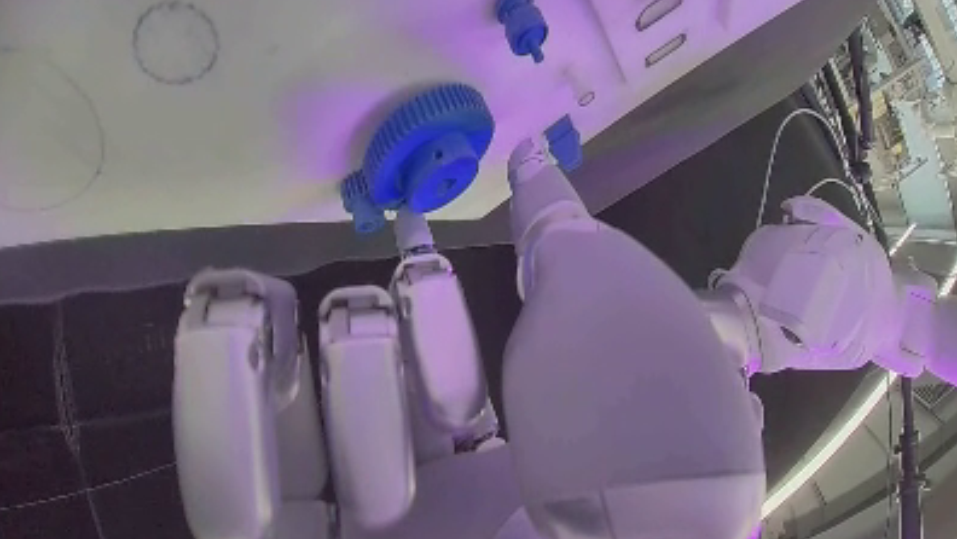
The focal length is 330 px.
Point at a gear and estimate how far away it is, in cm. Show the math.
Location: (424, 151)
Opposite edges: (375, 203), (479, 99)
Size in the image = sqrt((479 - 375)^2 + (203 - 99)^2) = 147 px
Actual size: about 5.8 cm
Distance from the camera = focal length * actual size / size in the image = 330 * 5.8 / 147 = 13.0 cm
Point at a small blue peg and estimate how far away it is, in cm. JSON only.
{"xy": [520, 22], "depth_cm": 9.6}
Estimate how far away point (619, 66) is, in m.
0.160
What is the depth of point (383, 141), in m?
0.123
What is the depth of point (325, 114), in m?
0.106
